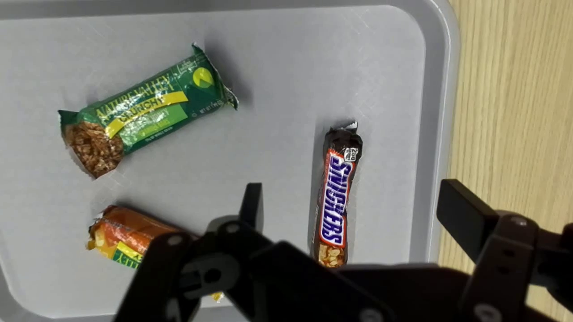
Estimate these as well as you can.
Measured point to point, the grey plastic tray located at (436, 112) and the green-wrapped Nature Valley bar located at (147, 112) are 22.3 cm apart.
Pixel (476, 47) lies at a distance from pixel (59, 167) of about 35.1 cm.
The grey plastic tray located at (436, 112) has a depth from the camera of 26.6 cm.
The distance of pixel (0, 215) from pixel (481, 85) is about 42.0 cm.
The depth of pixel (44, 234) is 28.9 cm.
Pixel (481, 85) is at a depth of 27.0 cm.
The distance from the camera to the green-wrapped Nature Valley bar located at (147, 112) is 23.5 cm.
